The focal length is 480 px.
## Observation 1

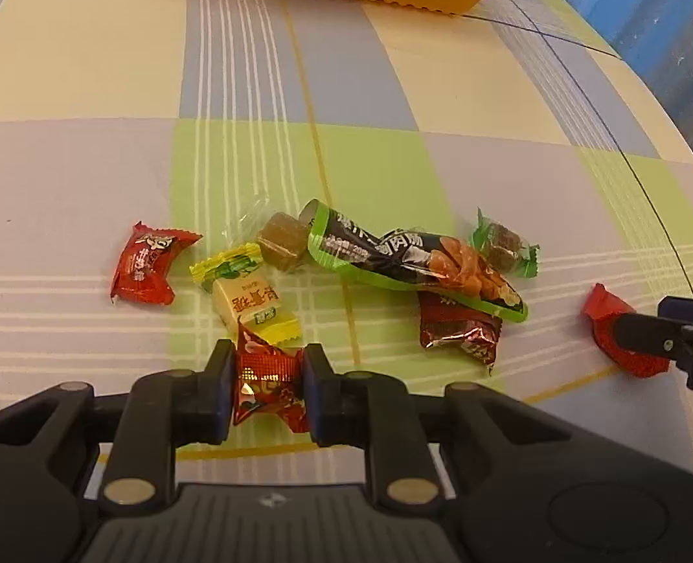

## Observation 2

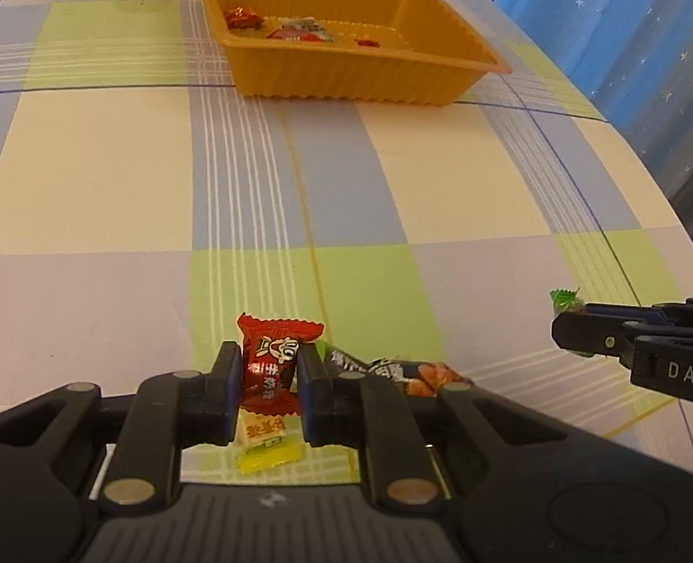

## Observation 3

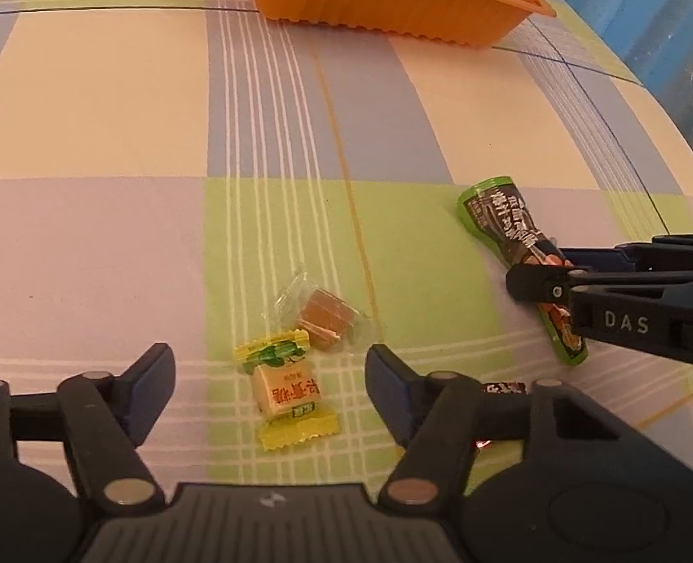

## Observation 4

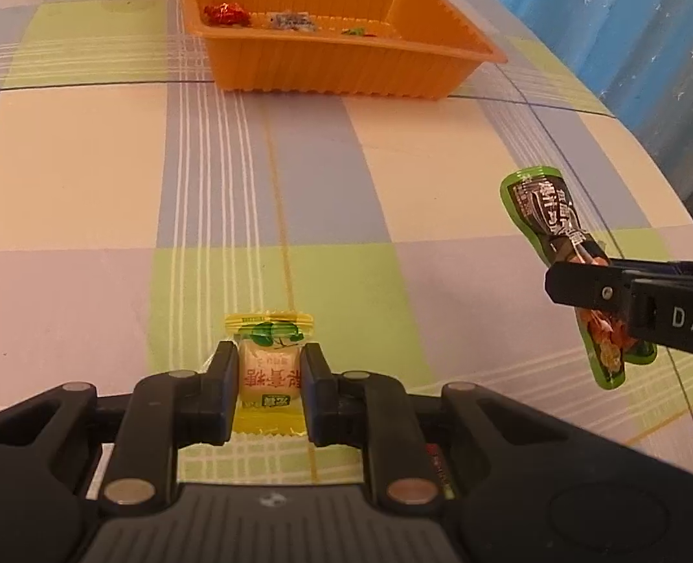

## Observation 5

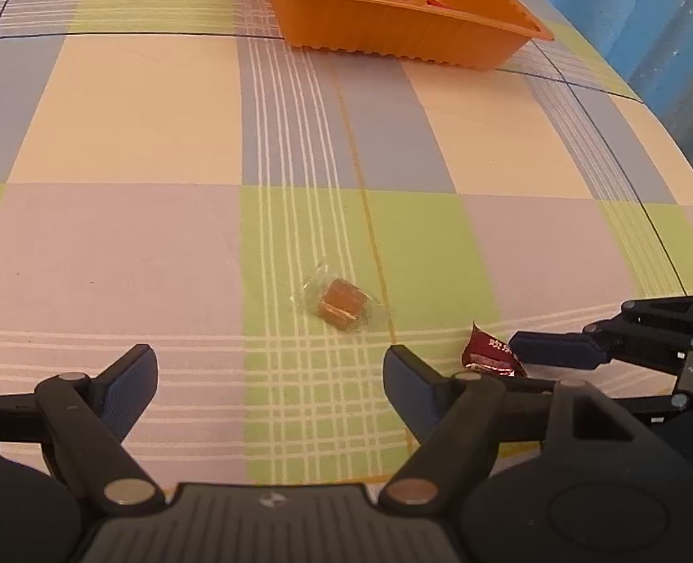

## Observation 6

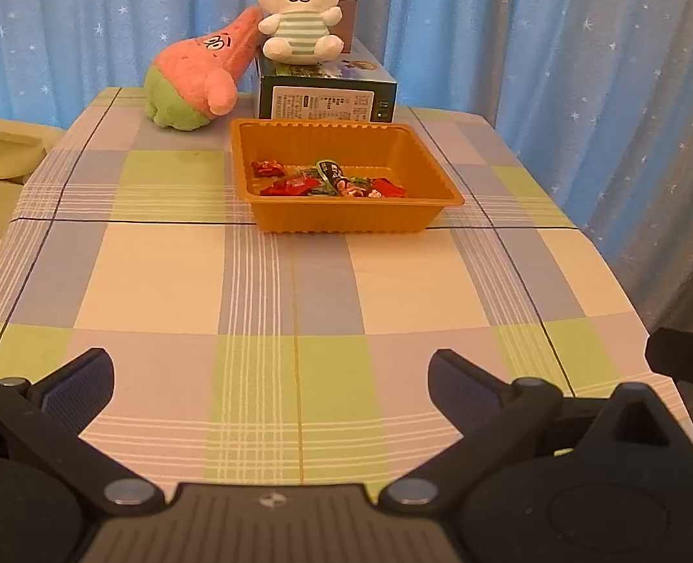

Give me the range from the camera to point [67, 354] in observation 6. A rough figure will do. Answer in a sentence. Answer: Point [67, 354] in observation 6 appears at a camera distance of 402 mm.
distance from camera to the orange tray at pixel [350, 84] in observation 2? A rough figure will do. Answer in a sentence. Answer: The orange tray at pixel [350, 84] in observation 2 sits 389 mm from the camera.
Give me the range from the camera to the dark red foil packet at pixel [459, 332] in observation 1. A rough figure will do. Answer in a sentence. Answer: From the lens, the dark red foil packet at pixel [459, 332] in observation 1 is about 210 mm away.
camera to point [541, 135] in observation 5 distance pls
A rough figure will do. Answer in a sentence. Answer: Seen from the camera, point [541, 135] in observation 5 lies at a depth of 408 mm.
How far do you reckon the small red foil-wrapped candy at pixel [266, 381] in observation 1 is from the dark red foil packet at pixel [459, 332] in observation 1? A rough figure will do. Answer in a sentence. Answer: A string stretched from the small red foil-wrapped candy at pixel [266, 381] in observation 1 to the dark red foil packet at pixel [459, 332] in observation 1 would measure 102 mm.
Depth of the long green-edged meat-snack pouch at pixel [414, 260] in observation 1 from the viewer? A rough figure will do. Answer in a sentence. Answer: The long green-edged meat-snack pouch at pixel [414, 260] in observation 1 is at a depth of 198 mm.
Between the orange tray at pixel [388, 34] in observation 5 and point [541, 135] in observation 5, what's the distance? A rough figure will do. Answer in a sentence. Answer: Going straight from the orange tray at pixel [388, 34] in observation 5 to point [541, 135] in observation 5 covers 167 mm.
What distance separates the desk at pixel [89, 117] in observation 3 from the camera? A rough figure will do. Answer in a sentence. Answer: The desk at pixel [89, 117] in observation 3 sits 234 mm from the camera.
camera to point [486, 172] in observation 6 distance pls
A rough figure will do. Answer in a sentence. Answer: The distance between the lens and point [486, 172] in observation 6 is 789 mm.
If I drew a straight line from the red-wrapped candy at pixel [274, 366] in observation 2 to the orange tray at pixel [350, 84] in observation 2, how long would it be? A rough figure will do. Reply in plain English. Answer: Straight-line distance, the red-wrapped candy at pixel [274, 366] in observation 2 to the orange tray at pixel [350, 84] in observation 2: 314 mm.
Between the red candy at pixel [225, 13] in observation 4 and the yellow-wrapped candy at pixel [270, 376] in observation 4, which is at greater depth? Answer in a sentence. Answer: Depth comparison of the red candy at pixel [225, 13] in observation 4 and the yellow-wrapped candy at pixel [270, 376] in observation 4: the farther is the red candy.
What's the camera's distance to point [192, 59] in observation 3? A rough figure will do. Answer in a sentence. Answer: The distance from the camera to point [192, 59] in observation 3 comes out to 281 mm.
